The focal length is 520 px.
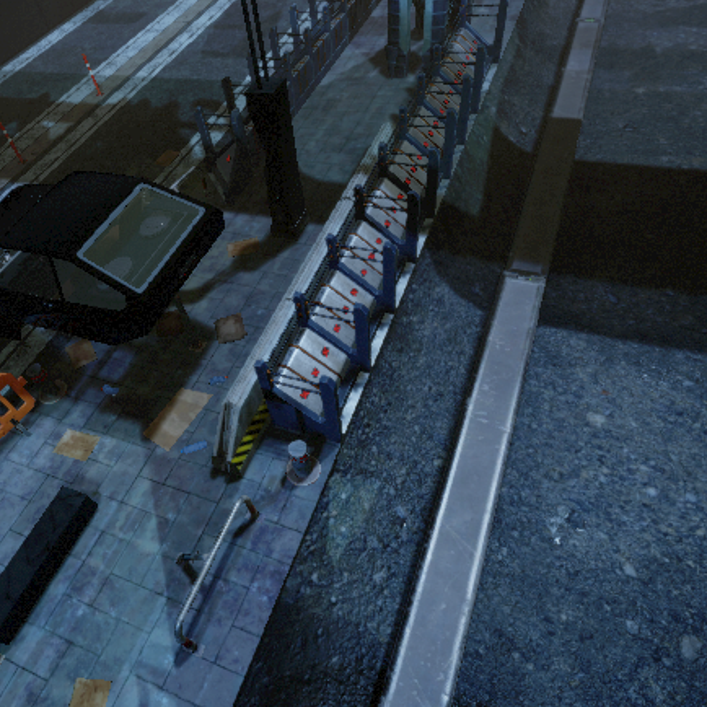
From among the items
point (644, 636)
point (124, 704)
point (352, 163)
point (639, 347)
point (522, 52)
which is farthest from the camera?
point (522, 52)

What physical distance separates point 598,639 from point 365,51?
46.2ft

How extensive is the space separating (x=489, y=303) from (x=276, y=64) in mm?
8136

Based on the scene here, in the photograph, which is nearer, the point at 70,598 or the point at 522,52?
the point at 70,598

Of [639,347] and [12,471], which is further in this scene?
[639,347]

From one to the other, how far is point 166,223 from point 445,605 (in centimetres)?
589

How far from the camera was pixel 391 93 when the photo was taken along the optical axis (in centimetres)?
1287

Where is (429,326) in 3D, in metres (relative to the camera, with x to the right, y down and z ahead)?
(1.21, -0.39, 8.99)

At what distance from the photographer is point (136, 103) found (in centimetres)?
1378

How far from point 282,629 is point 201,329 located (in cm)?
476

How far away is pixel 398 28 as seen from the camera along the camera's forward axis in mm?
12489

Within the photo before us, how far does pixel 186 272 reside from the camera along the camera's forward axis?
674cm

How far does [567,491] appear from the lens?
7419 millimetres

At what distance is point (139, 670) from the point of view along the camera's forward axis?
5.07 meters

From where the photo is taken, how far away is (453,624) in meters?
5.65

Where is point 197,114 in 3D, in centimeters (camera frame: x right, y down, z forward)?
(-311, -462, 1051)

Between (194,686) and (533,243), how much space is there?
8.55 m

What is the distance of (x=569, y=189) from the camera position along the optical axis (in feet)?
38.9

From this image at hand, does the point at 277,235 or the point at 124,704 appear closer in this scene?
the point at 124,704

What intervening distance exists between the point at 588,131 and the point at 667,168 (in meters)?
2.05

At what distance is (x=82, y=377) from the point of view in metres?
7.82

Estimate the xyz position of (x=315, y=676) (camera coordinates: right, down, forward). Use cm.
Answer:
(-45, 376, 565)

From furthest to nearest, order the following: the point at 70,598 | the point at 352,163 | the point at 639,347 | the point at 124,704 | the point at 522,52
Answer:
1. the point at 522,52
2. the point at 352,163
3. the point at 639,347
4. the point at 70,598
5. the point at 124,704
